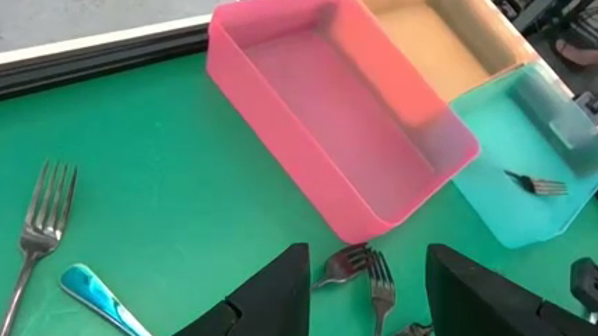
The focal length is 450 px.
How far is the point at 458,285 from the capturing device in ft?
0.269

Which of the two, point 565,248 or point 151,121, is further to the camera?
point 565,248

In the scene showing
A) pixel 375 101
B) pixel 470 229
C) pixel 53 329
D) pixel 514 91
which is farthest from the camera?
pixel 514 91

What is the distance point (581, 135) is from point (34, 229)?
26.77 inches

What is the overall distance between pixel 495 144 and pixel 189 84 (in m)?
0.408

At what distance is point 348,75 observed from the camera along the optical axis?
0.546m

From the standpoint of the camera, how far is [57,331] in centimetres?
29.8

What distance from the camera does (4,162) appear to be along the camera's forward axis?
34.0 centimetres

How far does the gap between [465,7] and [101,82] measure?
557 millimetres

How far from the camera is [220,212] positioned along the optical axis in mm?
388

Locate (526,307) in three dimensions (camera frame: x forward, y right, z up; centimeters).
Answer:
(6.9, 3.6, -2.2)

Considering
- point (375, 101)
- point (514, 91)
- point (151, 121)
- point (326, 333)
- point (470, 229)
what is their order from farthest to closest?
1. point (514, 91)
2. point (375, 101)
3. point (470, 229)
4. point (151, 121)
5. point (326, 333)

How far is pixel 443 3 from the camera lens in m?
0.718

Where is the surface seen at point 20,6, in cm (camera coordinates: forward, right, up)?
(142.0, -83.2, 48.5)

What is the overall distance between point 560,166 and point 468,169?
0.240 metres

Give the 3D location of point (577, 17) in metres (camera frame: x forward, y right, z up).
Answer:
(2.334, 1.487, 0.805)

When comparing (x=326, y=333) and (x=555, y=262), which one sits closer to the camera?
(x=326, y=333)

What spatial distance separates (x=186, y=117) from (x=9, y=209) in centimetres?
15.9

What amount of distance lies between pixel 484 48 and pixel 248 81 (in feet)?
1.509

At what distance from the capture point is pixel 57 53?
38.7 cm

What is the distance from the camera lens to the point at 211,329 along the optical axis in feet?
0.213

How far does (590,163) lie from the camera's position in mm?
633

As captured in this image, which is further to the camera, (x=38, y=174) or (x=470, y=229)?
(x=470, y=229)
